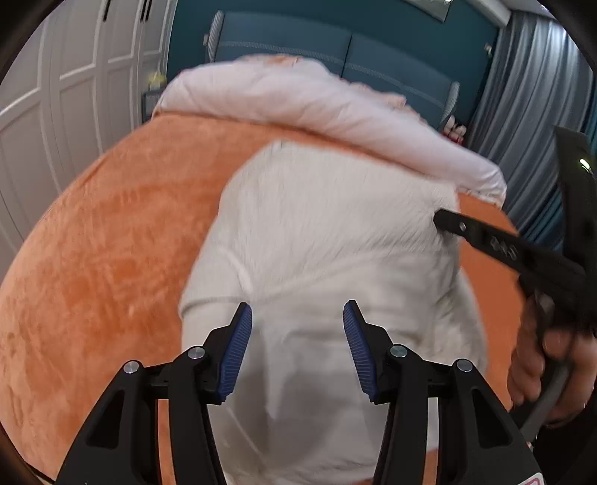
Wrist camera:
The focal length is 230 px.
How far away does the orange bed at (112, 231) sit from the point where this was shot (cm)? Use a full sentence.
In this image, the depth of the orange bed at (112, 231) is roughly 29.3 cm.
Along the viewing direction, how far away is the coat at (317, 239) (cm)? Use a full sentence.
The estimated depth of the coat at (317, 239) from the camera is 15.9 cm.
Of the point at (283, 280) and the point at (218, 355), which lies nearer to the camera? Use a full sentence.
Comparing the point at (283, 280) with the point at (218, 355), the nearer to the camera is the point at (218, 355).
